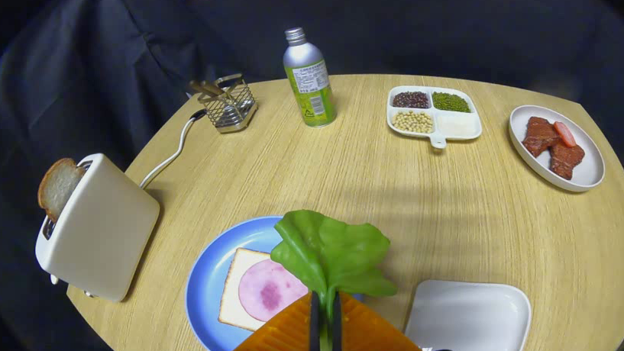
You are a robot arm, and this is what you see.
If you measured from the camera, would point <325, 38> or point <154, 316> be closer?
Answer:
Point <154, 316>
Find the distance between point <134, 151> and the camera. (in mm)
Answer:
884 mm
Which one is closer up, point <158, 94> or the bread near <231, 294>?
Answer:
The bread near <231, 294>
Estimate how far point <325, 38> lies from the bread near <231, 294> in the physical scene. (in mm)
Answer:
684 mm
